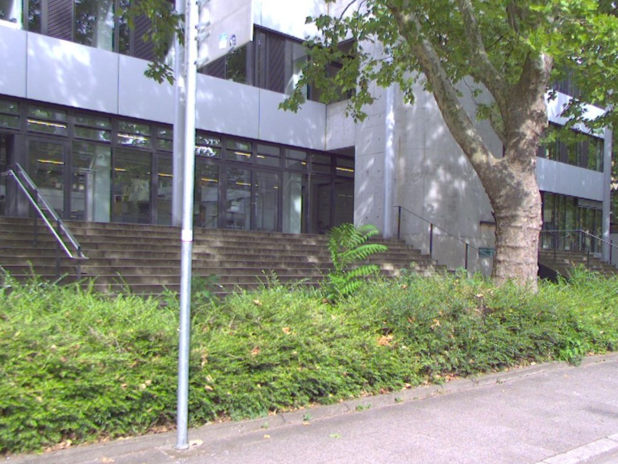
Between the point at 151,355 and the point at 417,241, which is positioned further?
the point at 417,241

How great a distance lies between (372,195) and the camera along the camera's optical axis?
21.1 metres

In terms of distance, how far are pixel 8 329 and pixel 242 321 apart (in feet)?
7.45

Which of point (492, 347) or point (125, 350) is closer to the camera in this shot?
point (125, 350)

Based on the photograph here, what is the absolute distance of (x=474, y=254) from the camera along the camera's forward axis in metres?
20.8

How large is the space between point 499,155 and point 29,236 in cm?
863

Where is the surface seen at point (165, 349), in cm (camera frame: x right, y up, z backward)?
(-120, -95, -509)

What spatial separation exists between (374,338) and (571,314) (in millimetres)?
3683

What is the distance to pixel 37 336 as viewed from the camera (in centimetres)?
458

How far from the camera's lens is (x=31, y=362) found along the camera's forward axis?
14.2ft

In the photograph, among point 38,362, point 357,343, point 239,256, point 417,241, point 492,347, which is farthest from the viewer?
point 417,241

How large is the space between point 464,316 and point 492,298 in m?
0.49

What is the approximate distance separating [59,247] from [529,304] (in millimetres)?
7466

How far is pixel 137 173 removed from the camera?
31327 millimetres

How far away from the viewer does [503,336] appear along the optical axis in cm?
759

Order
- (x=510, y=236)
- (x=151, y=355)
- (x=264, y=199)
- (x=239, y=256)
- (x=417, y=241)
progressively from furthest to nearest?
(x=264, y=199)
(x=417, y=241)
(x=239, y=256)
(x=510, y=236)
(x=151, y=355)

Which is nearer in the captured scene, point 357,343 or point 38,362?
point 38,362

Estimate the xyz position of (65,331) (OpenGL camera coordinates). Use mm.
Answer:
(-1966, -770, -4930)

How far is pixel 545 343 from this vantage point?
825 centimetres

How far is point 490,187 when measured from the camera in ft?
31.2

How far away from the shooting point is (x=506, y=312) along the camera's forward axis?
771 centimetres

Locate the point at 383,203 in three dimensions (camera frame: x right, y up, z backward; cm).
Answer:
(251, 91, -2070)

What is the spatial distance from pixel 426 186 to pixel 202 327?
14883 mm
